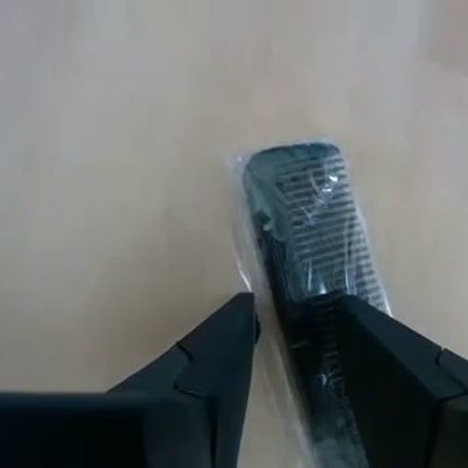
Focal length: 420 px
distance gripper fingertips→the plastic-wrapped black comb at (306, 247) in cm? 1.8
